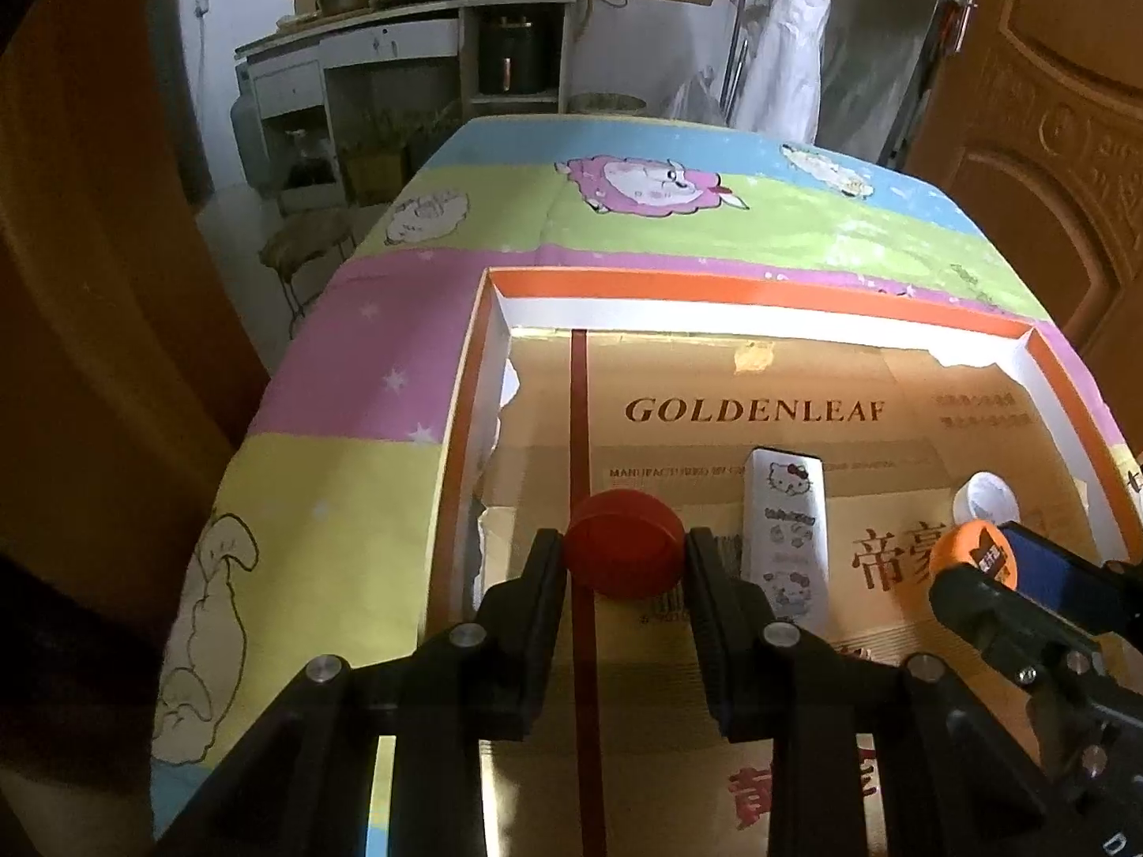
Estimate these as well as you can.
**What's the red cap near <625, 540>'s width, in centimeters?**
About 2.9 centimeters across.

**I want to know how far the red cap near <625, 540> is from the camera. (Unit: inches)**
I'd estimate 4.4 inches.

